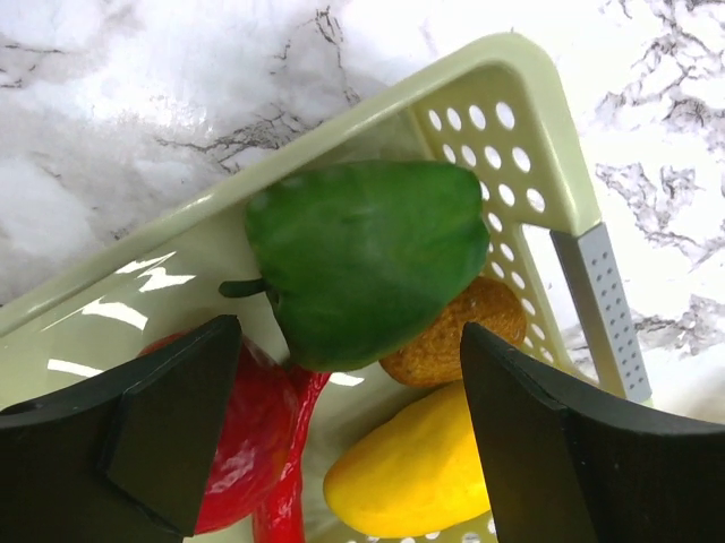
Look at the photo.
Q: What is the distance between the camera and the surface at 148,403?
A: 89 millimetres
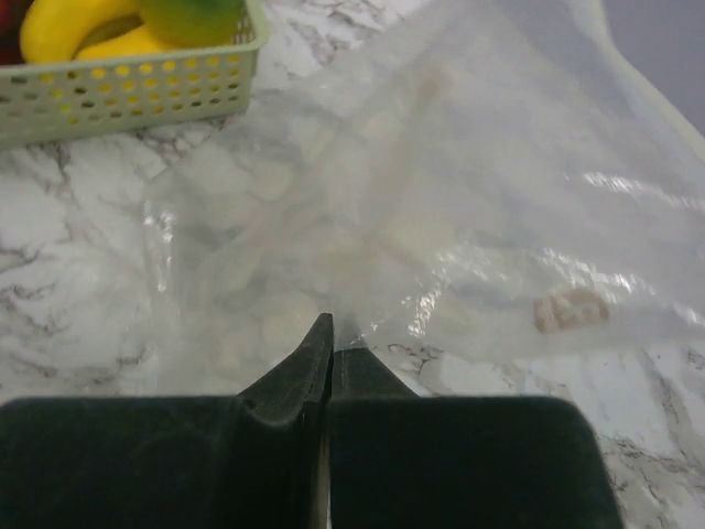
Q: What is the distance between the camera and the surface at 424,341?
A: 352 millimetres
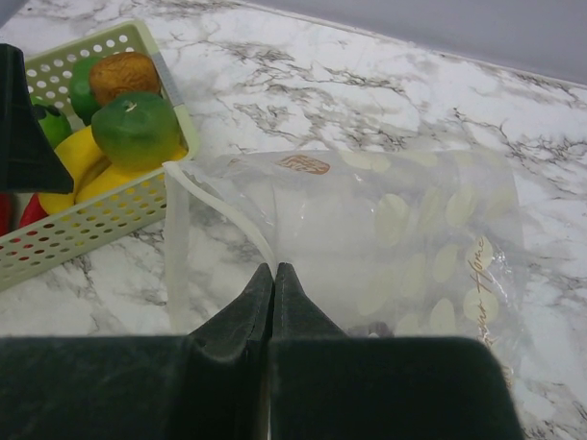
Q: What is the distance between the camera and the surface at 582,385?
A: 305 millimetres
